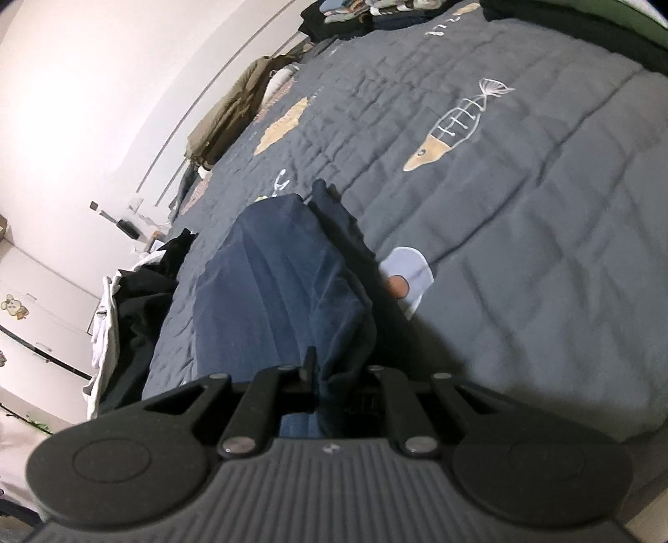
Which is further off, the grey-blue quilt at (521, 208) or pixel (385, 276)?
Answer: It's pixel (385, 276).
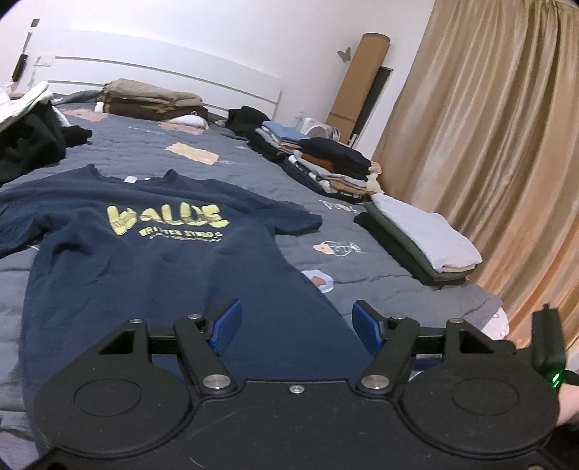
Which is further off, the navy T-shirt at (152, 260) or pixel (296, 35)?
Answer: It's pixel (296, 35).
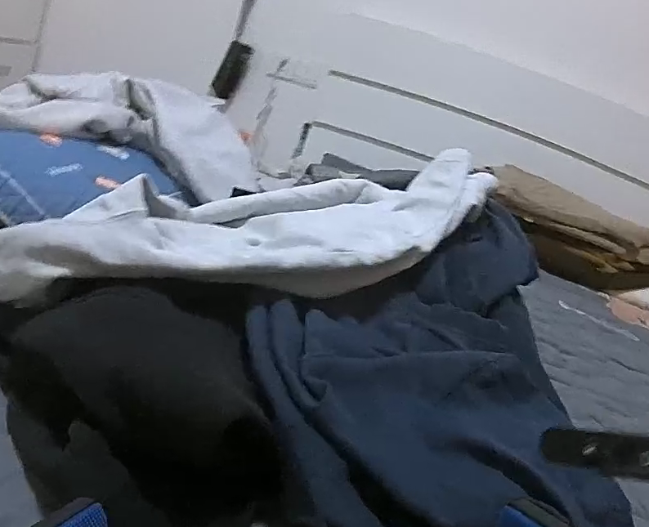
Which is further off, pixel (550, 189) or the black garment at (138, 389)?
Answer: It's pixel (550, 189).
